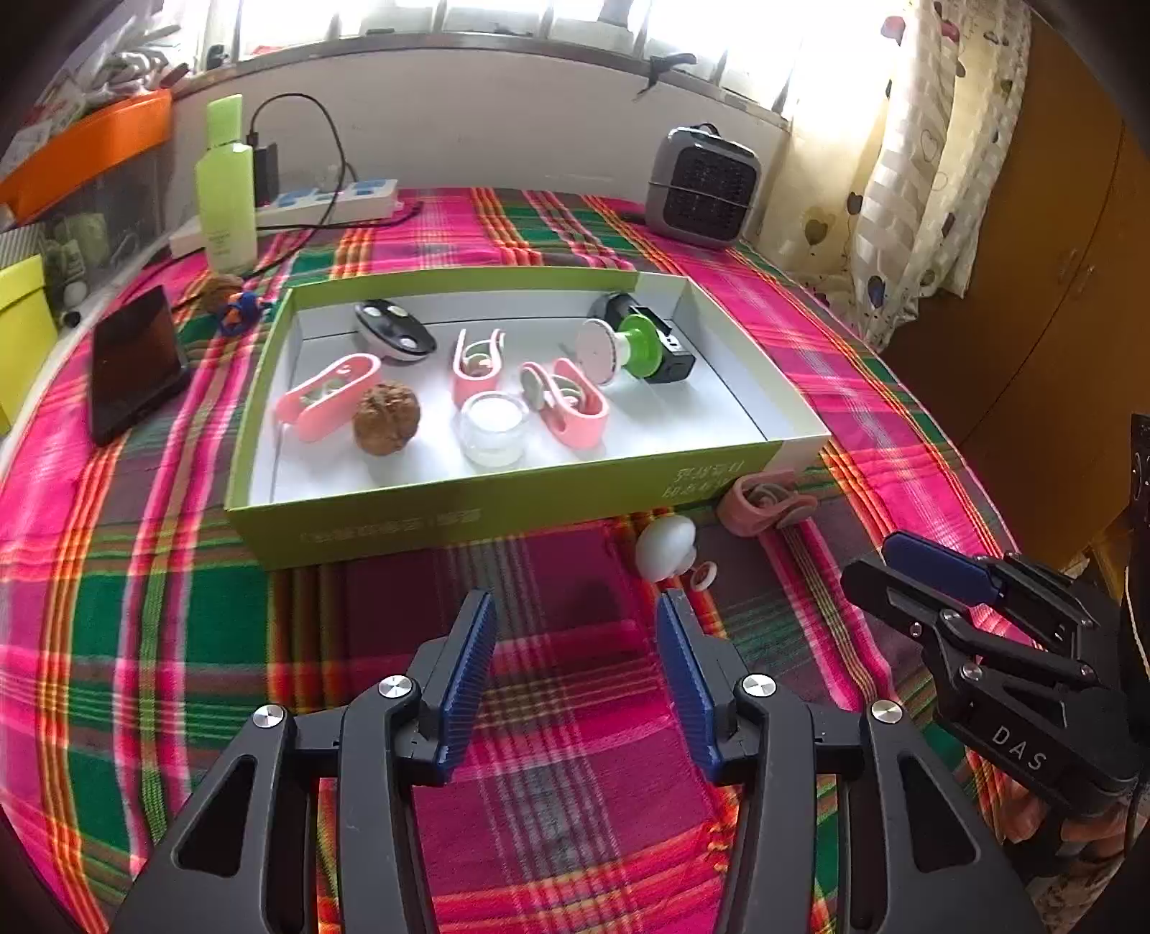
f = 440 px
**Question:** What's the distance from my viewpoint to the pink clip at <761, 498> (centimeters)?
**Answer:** 17.6 centimeters

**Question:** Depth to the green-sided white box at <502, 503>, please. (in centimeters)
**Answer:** 13.9 centimeters

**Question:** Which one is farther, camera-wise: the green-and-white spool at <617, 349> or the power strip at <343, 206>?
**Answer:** the power strip

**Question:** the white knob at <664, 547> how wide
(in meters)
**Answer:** 0.022 meters

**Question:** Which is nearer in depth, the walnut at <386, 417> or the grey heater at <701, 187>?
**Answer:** the walnut

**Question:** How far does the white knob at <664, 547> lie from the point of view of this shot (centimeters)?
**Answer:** 14.4 centimeters

